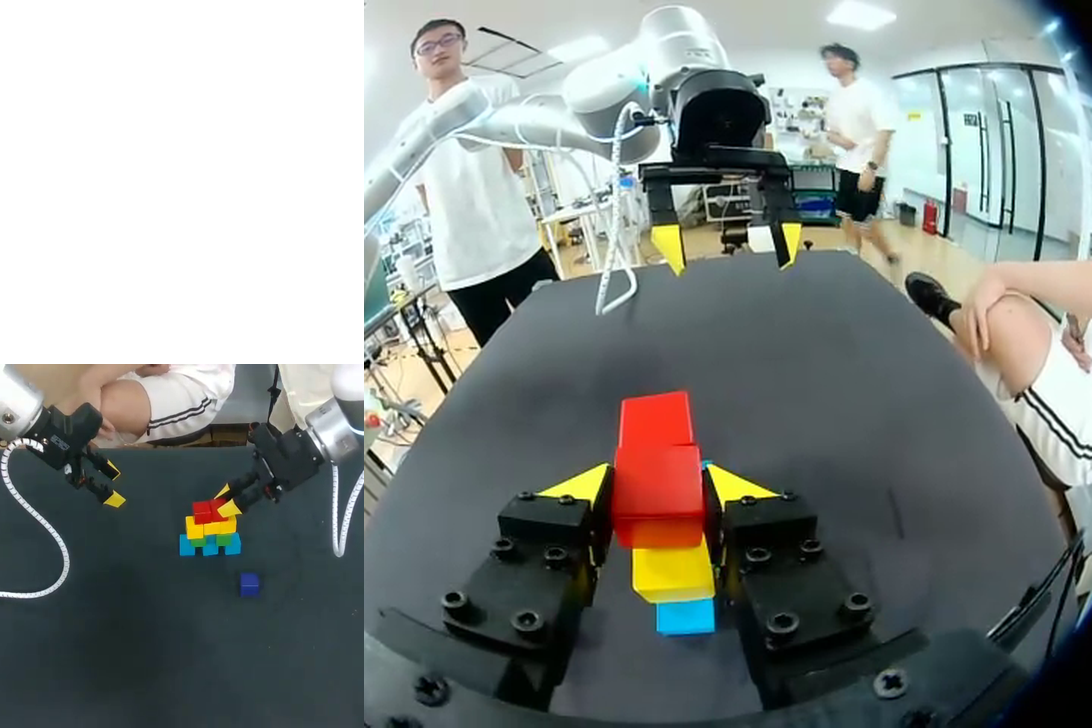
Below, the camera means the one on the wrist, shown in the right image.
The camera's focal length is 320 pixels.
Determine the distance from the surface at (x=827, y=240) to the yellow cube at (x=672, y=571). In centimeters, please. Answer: They're about 353.9 cm apart.
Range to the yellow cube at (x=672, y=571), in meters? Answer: Approximately 0.097 m.
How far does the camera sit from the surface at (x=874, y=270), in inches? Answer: 21.0 in or so.
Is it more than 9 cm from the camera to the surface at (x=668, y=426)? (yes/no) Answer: yes
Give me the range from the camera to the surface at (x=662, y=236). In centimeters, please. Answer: Roughly 22.5 cm from the viewpoint.
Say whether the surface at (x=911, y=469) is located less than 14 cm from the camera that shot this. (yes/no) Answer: no
